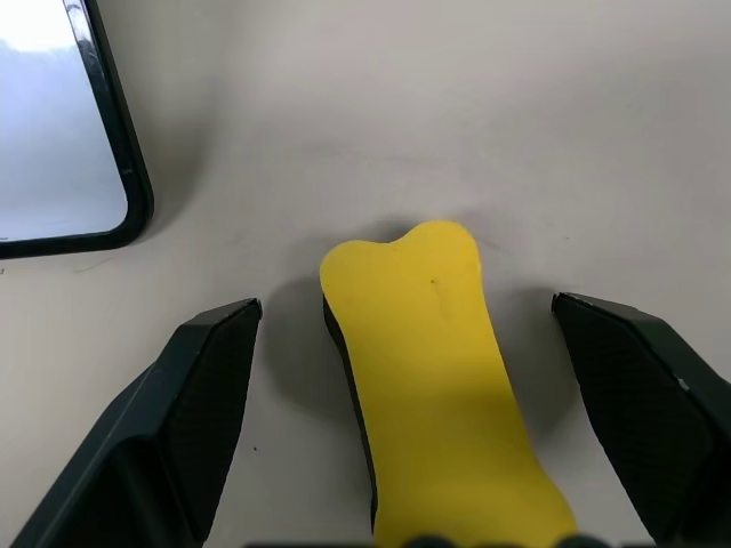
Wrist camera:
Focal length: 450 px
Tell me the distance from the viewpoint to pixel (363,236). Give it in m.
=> 0.113 m
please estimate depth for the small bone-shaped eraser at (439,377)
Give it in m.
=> 0.090 m
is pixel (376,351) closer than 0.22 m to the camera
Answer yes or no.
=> Yes
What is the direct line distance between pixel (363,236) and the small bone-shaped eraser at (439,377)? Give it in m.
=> 0.040 m
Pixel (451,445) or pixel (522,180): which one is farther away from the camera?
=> Pixel (522,180)
